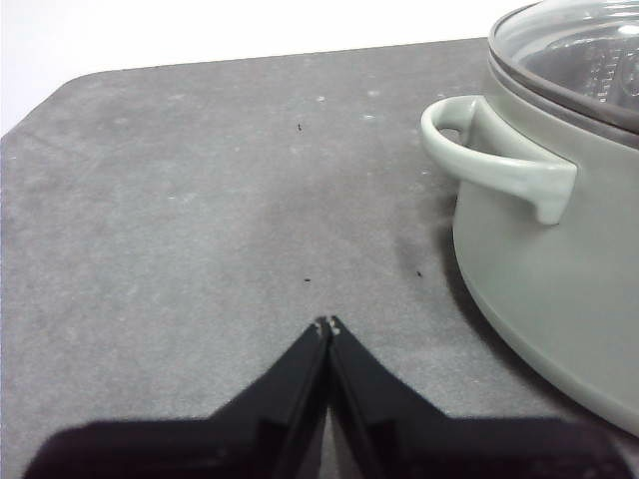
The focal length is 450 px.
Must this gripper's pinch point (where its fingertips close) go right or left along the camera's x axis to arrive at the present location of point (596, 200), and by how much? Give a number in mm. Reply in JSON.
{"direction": "right", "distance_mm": 92}

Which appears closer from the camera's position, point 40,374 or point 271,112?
point 40,374

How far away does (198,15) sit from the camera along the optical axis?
0.67 metres

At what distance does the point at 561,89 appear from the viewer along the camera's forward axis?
0.525 ft

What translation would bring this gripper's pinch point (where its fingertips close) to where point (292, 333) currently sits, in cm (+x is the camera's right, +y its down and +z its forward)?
(-2.0, 2.8, 13.0)

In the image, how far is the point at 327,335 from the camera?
116 mm

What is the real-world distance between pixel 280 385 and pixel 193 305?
211 millimetres

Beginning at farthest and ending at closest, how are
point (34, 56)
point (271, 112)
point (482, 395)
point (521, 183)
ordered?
point (34, 56) → point (271, 112) → point (482, 395) → point (521, 183)

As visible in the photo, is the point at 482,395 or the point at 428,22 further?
the point at 428,22

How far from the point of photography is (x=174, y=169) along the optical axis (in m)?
0.43

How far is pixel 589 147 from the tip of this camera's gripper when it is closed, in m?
0.11

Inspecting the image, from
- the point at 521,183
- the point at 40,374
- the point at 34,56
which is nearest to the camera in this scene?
the point at 521,183

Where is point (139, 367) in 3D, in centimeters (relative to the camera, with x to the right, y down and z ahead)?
(-10.4, 7.1, 25.1)

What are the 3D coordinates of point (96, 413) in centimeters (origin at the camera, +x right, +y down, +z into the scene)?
(-11.7, 8.8, 23.1)

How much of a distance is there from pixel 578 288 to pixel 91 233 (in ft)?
1.11

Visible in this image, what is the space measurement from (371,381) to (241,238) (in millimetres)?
260

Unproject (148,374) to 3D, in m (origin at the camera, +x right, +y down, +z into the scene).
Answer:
(-0.097, 0.073, 0.247)

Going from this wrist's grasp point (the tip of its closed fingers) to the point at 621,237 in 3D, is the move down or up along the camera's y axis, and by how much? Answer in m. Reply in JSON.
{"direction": "up", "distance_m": 0.028}

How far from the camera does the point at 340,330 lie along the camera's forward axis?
0.12 meters

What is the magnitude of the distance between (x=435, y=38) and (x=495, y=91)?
23.03 inches

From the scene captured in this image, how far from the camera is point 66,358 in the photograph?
0.26 m

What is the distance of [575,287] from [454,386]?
0.271ft

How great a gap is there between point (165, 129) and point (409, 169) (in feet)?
0.93

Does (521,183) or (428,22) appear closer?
(521,183)

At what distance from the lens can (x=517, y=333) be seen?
212 millimetres

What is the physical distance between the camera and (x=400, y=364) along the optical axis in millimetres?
241

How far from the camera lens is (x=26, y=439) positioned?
22.2 cm
